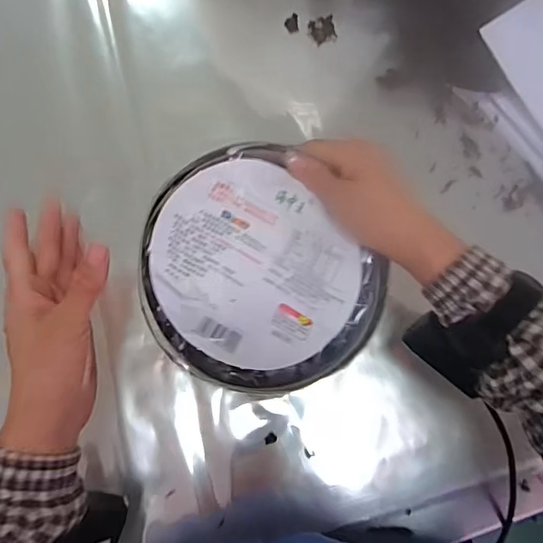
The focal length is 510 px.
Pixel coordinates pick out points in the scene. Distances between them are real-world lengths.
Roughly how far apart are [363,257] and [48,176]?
0.330 m

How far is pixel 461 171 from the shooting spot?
524 millimetres

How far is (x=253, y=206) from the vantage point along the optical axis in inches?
15.65

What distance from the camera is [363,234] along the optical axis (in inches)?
15.50

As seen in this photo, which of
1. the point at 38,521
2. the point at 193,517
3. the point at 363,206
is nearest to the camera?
the point at 38,521

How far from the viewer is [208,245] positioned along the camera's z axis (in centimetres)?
37.9

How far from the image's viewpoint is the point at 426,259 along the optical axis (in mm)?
360

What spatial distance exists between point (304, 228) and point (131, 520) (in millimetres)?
294

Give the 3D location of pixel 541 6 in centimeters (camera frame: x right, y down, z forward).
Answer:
(27.1, -26.6, 52.0)

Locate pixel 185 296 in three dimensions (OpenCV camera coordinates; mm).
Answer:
(-63, 18, 368)

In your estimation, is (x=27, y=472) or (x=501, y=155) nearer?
(x=27, y=472)

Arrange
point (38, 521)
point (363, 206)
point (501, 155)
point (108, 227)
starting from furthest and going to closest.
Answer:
point (501, 155) > point (108, 227) > point (363, 206) > point (38, 521)

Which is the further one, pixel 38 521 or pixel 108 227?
pixel 108 227

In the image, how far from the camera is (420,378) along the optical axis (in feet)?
1.575

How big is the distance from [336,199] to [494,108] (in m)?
0.249

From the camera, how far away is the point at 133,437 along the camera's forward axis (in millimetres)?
452

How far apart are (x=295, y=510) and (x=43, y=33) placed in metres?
0.560

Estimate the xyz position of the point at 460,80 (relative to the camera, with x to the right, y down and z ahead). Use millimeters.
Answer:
(195, -197, 531)

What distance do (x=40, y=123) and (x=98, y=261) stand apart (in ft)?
0.976

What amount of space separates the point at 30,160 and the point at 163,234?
245 mm

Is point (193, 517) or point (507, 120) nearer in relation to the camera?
point (193, 517)

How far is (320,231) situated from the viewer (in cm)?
40.8

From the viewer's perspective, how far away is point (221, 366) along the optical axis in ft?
1.229
